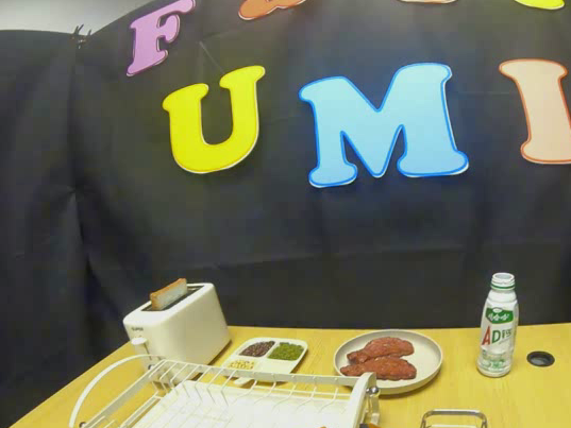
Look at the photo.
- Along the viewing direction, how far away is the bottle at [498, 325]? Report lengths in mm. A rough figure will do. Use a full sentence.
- Relative to the camera, the bottle at [498, 325] sits at a depth of 416 mm.
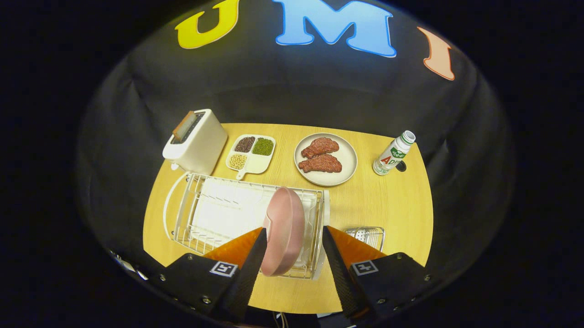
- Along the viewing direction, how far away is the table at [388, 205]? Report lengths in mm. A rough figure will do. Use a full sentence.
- Relative to the camera, the table at [388, 205] sits at a depth of 374 mm.
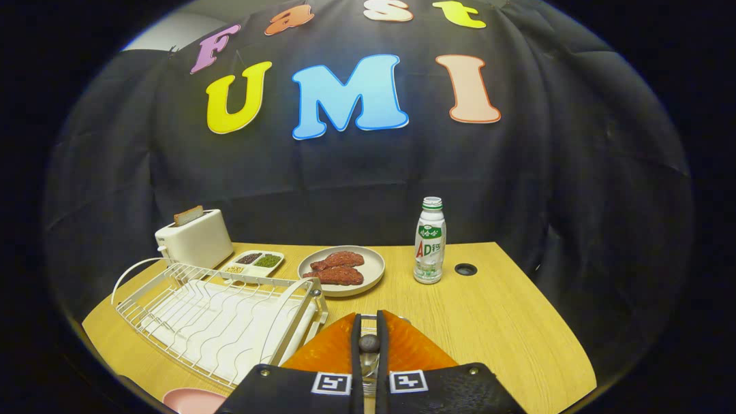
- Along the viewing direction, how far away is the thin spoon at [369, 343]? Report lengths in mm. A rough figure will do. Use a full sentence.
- Relative to the camera, the thin spoon at [369, 343] sits at a depth of 95 mm.
